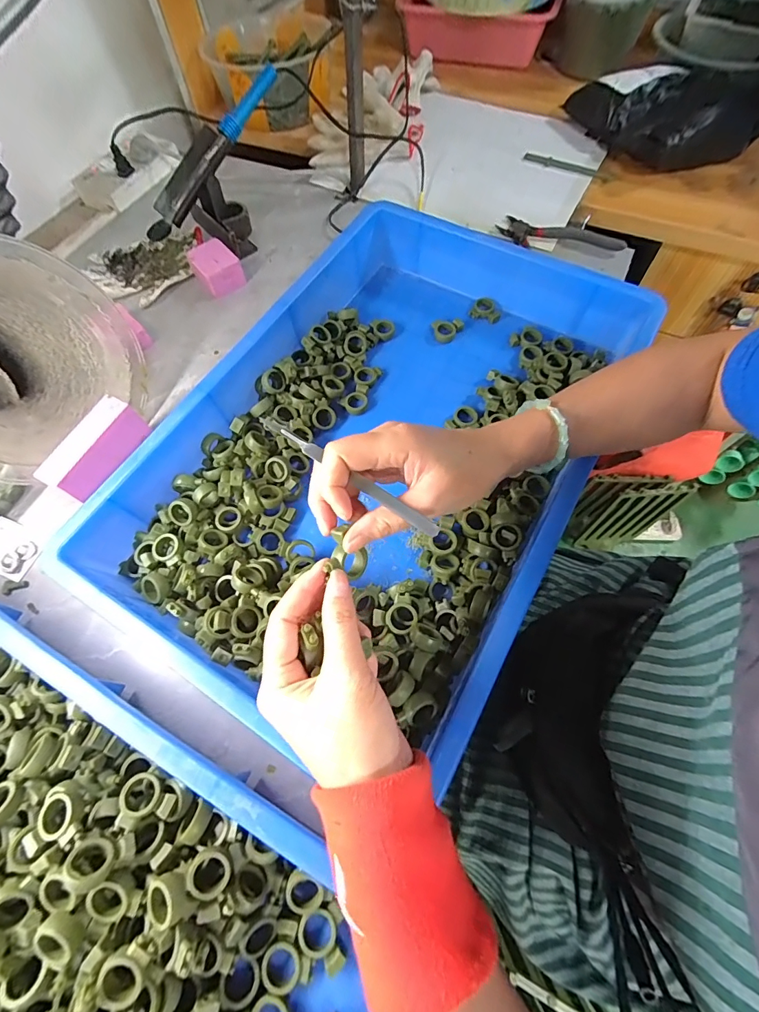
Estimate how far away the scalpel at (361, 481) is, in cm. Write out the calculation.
Edge pixels: (266, 421), (437, 535)
Actual size ≈ 13.4 cm
Size in the image = √((437 - 266)² + (535 - 421)²) = 206 px
Focal length ≈ 410 px
Depth = focal length × actual size / size in the image = 410 × 13.4 / 206 = 26.7 cm
